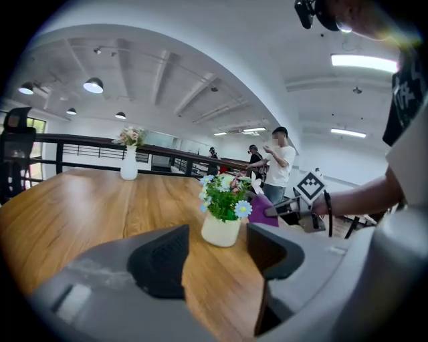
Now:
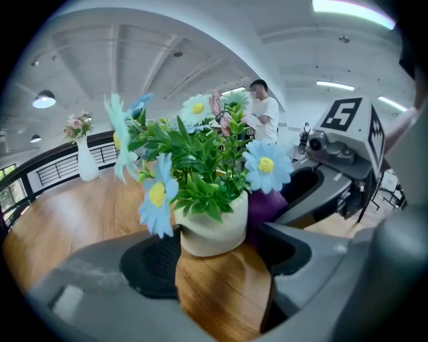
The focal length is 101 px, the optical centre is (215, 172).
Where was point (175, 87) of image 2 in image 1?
[205, 115]
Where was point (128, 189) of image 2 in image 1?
[167, 198]
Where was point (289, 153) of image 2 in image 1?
hidden
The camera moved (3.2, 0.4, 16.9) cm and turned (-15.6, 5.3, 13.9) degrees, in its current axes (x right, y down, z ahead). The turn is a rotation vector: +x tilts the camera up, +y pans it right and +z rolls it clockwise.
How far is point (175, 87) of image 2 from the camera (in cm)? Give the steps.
Same point in image 1: (205, 115)
Lens distortion: too large to triangulate
Depth by eye ≈ 356.5 cm
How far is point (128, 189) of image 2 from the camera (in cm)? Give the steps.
Same point in image 1: (167, 198)
Lens distortion: too large to triangulate
Depth by eye ≈ 25.1 cm
